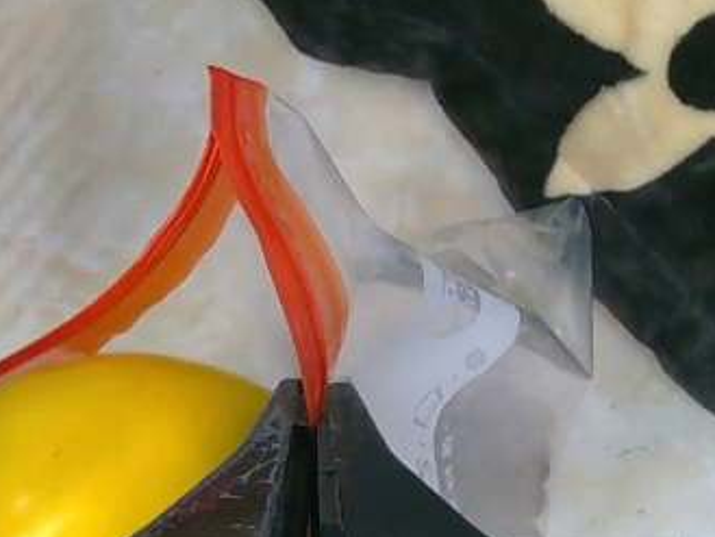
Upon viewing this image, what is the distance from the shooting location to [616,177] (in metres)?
0.322

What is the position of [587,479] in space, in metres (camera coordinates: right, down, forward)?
(0.105, 0.097, 0.391)

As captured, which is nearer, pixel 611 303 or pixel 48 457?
pixel 48 457

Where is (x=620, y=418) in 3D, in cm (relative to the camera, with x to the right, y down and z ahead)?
(12.1, 6.9, 39.4)

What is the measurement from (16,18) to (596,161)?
0.273 metres

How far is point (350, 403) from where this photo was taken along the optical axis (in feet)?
0.417

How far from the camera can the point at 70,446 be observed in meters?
0.133

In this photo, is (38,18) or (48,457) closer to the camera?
(48,457)

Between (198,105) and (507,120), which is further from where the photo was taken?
(198,105)

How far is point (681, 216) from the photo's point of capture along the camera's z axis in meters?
0.313

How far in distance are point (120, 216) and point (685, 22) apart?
0.252 meters

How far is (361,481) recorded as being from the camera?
9.5cm

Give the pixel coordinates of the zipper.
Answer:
[277,211]

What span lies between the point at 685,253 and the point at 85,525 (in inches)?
10.24

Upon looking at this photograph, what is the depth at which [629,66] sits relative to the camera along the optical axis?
28.0cm

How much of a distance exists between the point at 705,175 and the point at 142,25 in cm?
25.9

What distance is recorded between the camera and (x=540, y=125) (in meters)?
0.331

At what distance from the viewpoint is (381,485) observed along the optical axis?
0.094 m
